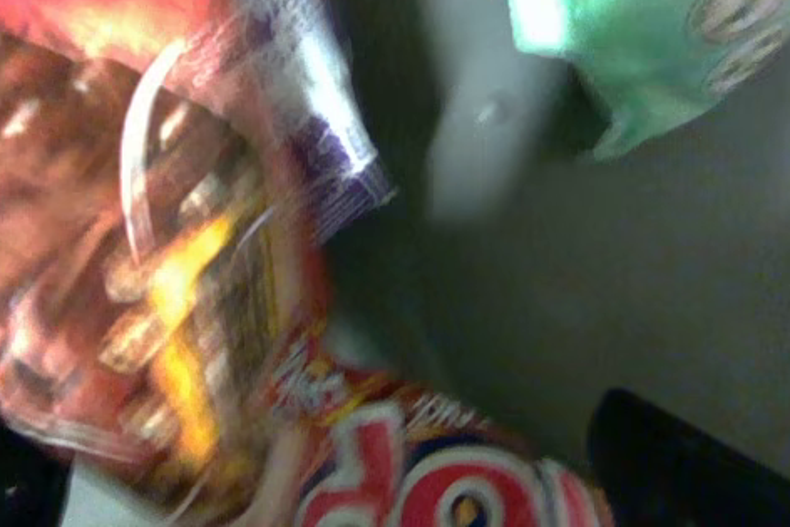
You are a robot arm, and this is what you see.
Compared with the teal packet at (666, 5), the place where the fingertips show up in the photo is lower.
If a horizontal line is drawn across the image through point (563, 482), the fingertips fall above it.
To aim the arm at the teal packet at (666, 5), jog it 0.05m right and 0.07m up.
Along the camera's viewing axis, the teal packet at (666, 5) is 0.07m out.
